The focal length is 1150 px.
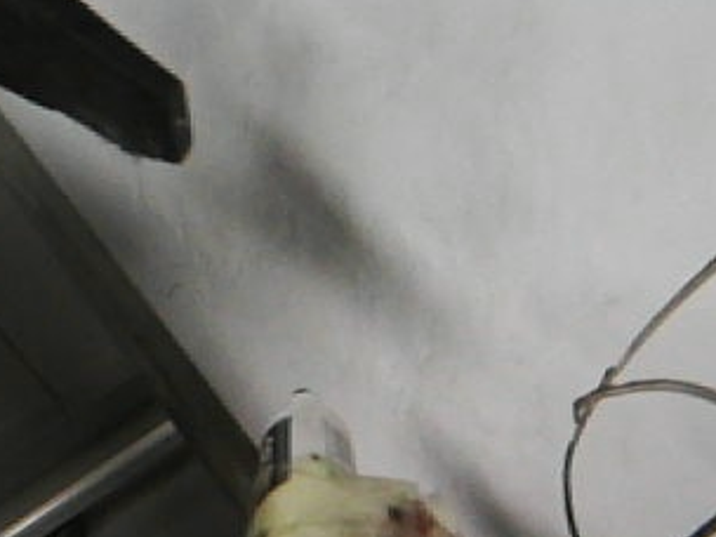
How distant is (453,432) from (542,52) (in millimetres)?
89

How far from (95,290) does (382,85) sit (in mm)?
164

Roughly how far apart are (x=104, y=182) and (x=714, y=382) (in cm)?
26.7

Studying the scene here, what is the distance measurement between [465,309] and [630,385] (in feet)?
0.165

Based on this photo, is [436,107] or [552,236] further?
[436,107]

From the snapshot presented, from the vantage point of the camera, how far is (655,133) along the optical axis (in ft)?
0.752

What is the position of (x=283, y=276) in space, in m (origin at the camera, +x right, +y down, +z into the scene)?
(-0.021, 0.002, 0.332)

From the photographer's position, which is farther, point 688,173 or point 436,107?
point 436,107

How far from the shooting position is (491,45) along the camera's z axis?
266 millimetres

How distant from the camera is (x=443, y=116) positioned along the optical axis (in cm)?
27.8

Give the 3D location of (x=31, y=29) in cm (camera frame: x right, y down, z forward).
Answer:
(-5.5, -4.0, 19.5)

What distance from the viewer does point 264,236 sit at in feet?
1.115

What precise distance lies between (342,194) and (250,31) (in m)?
0.070

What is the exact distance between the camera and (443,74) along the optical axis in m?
0.278

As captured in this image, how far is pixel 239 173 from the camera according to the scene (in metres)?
0.352

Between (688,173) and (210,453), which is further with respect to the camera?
(210,453)

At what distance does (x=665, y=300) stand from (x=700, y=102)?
0.038 m

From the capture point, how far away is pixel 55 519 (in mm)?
1489

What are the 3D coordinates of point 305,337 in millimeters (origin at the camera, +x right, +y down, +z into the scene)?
(-15, 20, 323)

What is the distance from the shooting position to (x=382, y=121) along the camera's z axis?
0.297 metres

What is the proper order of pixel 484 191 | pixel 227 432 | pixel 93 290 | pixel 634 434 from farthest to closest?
pixel 93 290
pixel 227 432
pixel 484 191
pixel 634 434

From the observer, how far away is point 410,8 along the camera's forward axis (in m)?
0.288

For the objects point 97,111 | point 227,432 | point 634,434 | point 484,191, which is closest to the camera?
point 97,111
